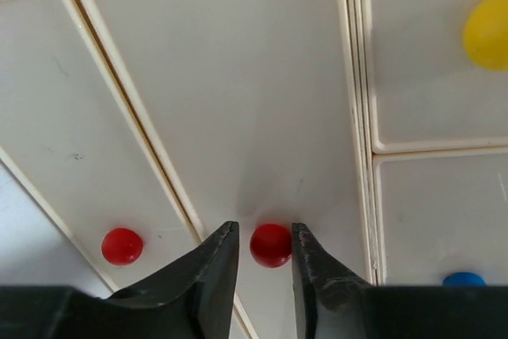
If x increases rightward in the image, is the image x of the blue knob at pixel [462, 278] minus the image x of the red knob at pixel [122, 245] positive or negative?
positive
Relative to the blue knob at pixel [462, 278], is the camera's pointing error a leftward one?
yes
